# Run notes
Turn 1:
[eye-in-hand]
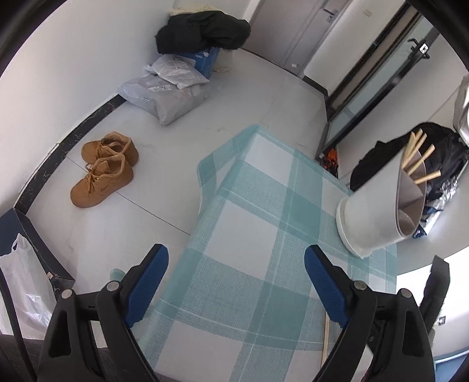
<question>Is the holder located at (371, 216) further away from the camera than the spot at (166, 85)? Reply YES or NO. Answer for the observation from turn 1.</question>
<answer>NO</answer>
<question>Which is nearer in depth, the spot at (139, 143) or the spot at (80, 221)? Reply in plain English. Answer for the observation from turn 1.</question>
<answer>The spot at (80, 221), I think.</answer>
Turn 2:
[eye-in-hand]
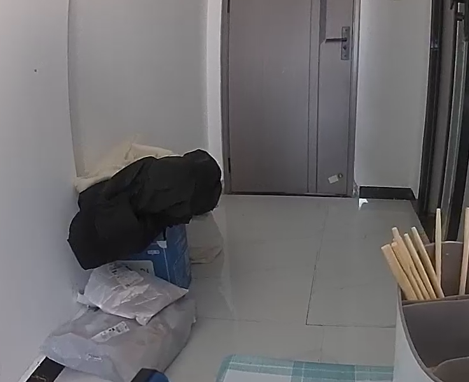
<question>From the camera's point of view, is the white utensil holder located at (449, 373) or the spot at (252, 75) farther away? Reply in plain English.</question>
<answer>The spot at (252, 75), I'd say.</answer>
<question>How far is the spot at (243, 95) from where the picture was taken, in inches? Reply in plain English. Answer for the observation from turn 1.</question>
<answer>I'd estimate 45.1 inches.</answer>
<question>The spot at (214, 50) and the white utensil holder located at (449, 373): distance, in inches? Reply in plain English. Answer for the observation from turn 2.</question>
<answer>Close to 95.6 inches.</answer>
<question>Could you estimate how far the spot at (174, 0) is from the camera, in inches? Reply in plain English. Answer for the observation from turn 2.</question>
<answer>73.2 inches from the camera.</answer>
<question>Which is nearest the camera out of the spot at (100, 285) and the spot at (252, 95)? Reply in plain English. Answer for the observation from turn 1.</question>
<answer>Should be the spot at (100, 285).</answer>
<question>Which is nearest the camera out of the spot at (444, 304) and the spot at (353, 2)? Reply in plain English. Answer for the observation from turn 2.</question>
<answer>It's the spot at (444, 304).</answer>
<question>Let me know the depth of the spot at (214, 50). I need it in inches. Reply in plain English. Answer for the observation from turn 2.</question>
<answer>It's roughly 94.9 inches from the lens.</answer>
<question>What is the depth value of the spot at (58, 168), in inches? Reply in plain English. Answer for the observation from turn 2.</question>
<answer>Estimated at 44.3 inches.</answer>
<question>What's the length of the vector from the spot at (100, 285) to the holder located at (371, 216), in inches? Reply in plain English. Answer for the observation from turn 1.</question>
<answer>approx 27.6 inches</answer>
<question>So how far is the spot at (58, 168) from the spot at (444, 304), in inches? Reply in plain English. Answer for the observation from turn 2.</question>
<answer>They're about 44.3 inches apart.</answer>
